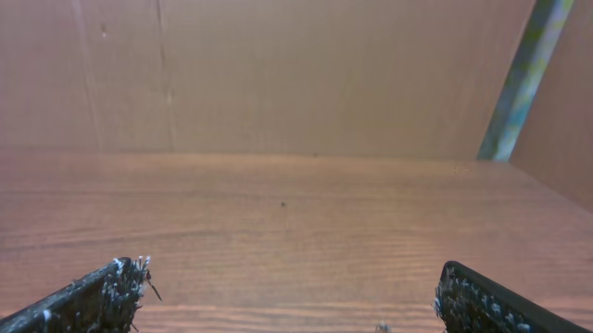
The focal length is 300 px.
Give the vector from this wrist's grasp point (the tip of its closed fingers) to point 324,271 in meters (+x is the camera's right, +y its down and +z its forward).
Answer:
(0.035, 0.087, 0.247)

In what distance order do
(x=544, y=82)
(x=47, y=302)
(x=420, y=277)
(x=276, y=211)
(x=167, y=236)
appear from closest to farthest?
1. (x=47, y=302)
2. (x=420, y=277)
3. (x=167, y=236)
4. (x=276, y=211)
5. (x=544, y=82)

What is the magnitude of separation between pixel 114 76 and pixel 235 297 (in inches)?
18.65

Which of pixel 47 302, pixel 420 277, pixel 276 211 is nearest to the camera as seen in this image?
pixel 47 302

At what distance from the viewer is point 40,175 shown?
503mm

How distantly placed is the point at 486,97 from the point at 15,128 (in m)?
0.937

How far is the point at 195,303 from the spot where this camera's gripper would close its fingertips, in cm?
24.4

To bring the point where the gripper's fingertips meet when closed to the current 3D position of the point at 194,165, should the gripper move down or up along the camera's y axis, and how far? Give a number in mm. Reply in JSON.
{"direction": "up", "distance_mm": 34}

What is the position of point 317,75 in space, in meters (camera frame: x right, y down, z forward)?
(0.044, -0.171, 0.572)

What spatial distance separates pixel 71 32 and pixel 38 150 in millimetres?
245

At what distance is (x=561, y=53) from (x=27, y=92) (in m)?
0.991

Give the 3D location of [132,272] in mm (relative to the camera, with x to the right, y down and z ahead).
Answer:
(-47, 31, 86)

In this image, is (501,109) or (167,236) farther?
(501,109)

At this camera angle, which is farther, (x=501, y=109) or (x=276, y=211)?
(x=501, y=109)

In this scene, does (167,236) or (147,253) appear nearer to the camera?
(147,253)

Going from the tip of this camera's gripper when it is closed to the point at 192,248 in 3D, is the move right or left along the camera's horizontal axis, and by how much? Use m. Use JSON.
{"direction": "left", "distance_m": 0.124}

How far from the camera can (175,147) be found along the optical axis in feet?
2.017

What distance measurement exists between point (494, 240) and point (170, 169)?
1.729 feet

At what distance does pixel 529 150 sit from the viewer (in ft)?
2.002

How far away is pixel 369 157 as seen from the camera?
25.24 inches

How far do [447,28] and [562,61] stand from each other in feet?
0.728

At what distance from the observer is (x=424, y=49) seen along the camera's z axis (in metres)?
0.563

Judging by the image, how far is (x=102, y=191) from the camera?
0.466 metres

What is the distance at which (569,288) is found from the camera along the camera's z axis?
338 millimetres

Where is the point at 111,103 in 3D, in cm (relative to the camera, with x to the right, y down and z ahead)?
(-34.9, -11.8, 57.1)

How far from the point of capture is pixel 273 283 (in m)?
0.323

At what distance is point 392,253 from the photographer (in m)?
0.374
